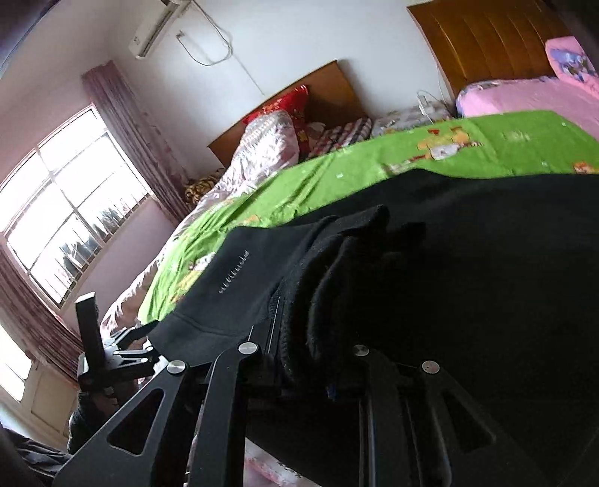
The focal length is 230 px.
What's the range from the camera to the pants at pixel (468, 270) (millimetres)? 133 mm
What's the depth to the point at (277, 384) (millimetres)? 69 mm
Order the point at (368, 156) and the point at (298, 182) by distance to the camera: which is closest? The point at (368, 156)
If I'm looking through this camera, how far away is the point at (489, 230) (millimetres)? 138 mm
I want to know how far the point at (298, 182) is from the pants at pixel (468, 270). Measure in millimetres. 413 mm
